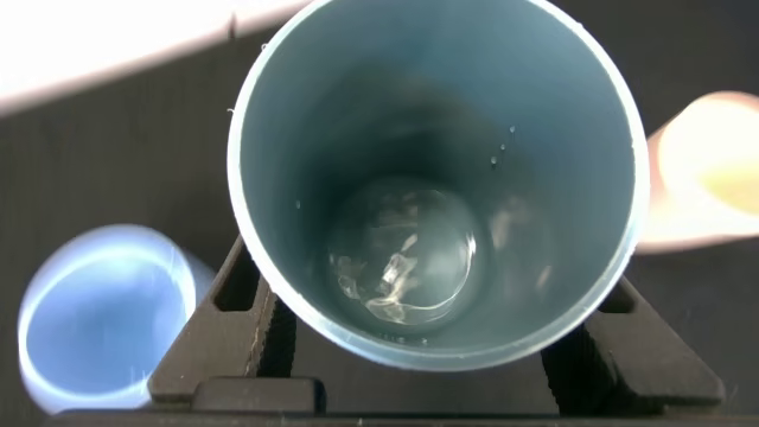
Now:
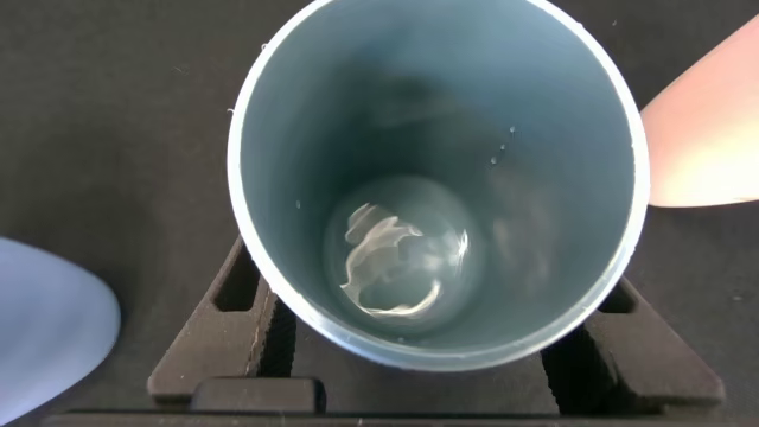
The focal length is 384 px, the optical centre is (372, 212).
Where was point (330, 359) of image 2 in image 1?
hidden
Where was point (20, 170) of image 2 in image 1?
[170, 214]
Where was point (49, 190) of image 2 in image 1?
[188, 228]
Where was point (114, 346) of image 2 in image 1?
hidden
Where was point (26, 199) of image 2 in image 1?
[174, 234]
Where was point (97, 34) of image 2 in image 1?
[220, 120]
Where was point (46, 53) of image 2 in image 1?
[187, 134]
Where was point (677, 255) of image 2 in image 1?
[637, 283]
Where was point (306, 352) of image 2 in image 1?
hidden
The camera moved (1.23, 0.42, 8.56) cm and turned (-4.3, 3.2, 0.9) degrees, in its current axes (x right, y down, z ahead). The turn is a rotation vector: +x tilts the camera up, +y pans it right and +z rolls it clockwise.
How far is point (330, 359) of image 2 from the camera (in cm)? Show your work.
In image 1: hidden, so can't triangulate
Depth: about 18.6 cm
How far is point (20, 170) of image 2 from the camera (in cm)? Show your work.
In image 1: (170, 214)
Lens distortion: small
Corrected for the turn = (170, 214) rotated by (4.3, -3.2, -0.9) degrees = (141, 188)
Shift in x = 141 - 20 = 121 px
Pixels from centre = 141 - 372 = -231 px
Depth = (focal length * move right - pixels from centre * move ahead) / shift = (384 * 1.23 - (-231) * 8.56) / 121 = (472.32 - (-1977.36)) / 121 = 2449.68 / 121 = 20.2 cm
